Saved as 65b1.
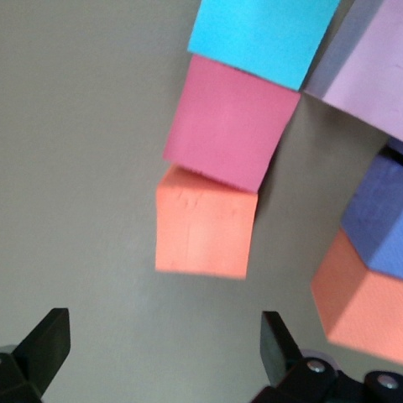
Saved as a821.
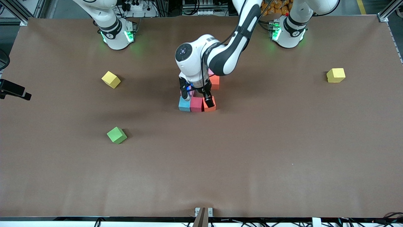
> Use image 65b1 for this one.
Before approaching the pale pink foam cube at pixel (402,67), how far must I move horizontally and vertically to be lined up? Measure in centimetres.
11.4 cm right and 12.9 cm up
